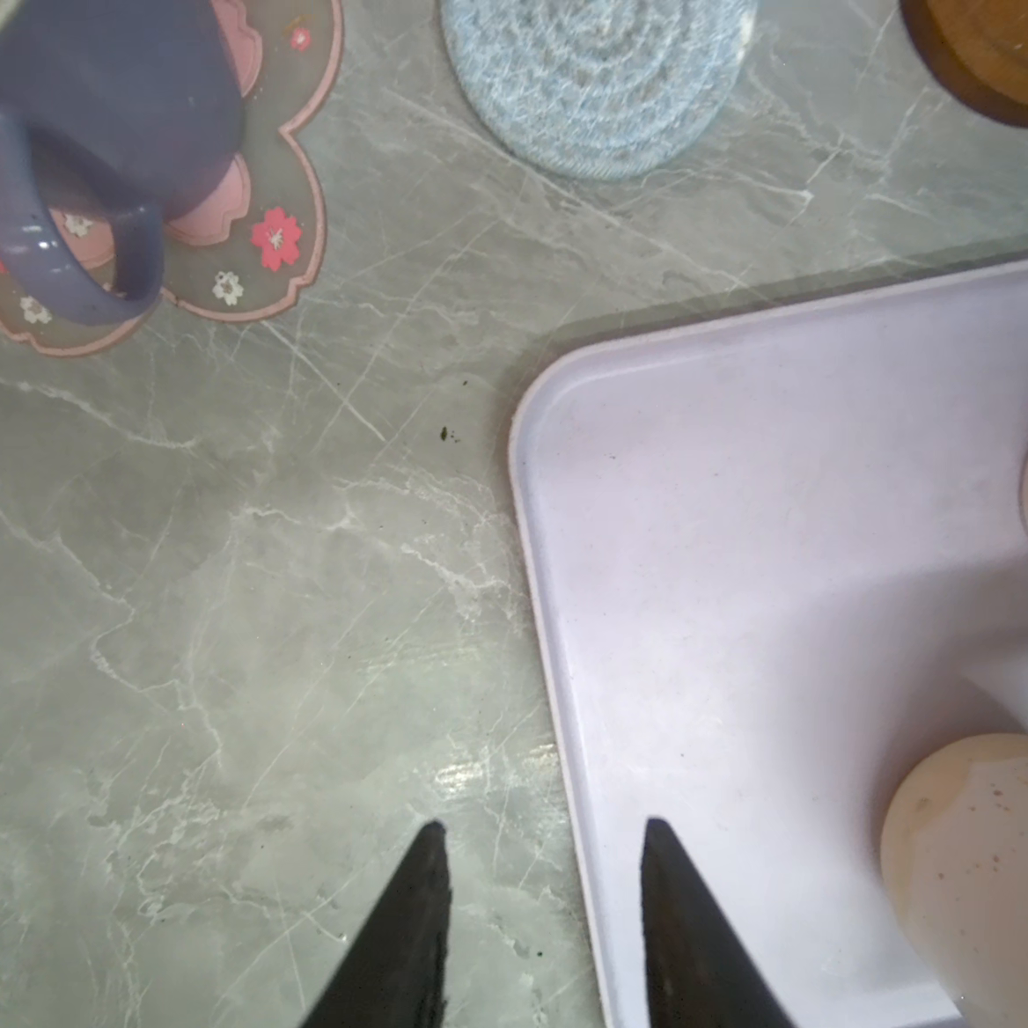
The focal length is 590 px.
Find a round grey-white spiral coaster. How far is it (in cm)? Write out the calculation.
Pixel: (598, 82)
Opposite edges: (464, 89), (730, 89)
Apparent size = 730 − 464 = 266 px
Actual size ≈ 8.9 cm
Distance from the camera = focal length × actual size ÷ apparent size = 590 × 8.9 ÷ 266 = 19.7 cm
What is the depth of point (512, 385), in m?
0.210
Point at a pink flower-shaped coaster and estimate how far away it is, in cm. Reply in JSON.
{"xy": [246, 244], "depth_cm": 20.1}
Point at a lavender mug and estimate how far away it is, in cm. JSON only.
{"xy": [77, 104], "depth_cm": 13.6}
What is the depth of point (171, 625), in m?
0.214
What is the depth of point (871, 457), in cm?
21.3
